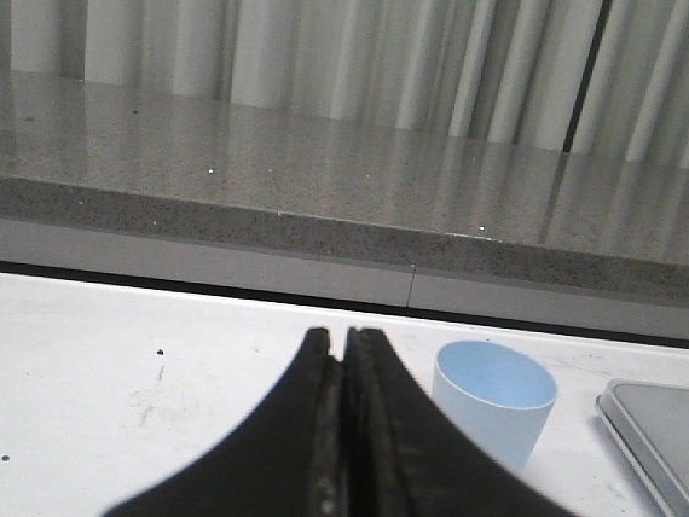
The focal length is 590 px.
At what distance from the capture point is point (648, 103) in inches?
46.04

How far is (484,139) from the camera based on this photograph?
1197 mm

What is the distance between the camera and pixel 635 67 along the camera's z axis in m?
1.158

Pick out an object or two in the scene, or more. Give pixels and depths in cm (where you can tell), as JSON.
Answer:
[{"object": "scale", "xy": [678, 436], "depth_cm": 41.6}, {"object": "white table", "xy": [85, 382], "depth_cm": 44.1}, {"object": "pale blue cup", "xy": [493, 400]}]

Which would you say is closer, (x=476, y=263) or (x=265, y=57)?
(x=476, y=263)

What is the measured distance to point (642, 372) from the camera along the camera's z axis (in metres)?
0.575

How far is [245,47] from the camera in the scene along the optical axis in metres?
1.112

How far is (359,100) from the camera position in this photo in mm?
1171

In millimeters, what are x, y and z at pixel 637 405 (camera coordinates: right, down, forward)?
(218, 109, 447)

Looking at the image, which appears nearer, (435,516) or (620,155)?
(435,516)

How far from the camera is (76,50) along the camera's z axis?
1112 mm

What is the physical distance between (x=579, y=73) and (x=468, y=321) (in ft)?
2.435

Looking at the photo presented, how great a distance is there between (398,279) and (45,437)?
0.343 m

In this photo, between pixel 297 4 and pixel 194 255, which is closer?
pixel 194 255

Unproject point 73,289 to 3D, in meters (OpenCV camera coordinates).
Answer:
(-0.256, 0.029, 0.569)

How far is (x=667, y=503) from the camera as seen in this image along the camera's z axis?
0.375 meters

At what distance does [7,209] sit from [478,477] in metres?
0.598

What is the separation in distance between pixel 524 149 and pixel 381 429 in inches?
45.12
